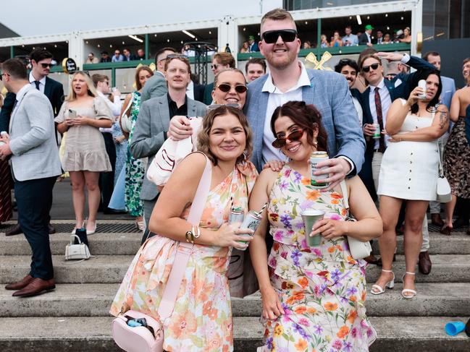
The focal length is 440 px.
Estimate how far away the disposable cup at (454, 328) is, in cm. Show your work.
Edges: (444, 328), (464, 328)
Physical size ≈ 16.6 cm
Size in pixels = 464 - 444 = 20 px
Depth = focal length · physical size / size in pixels = 440 · 16.6 / 20 = 365.2 cm
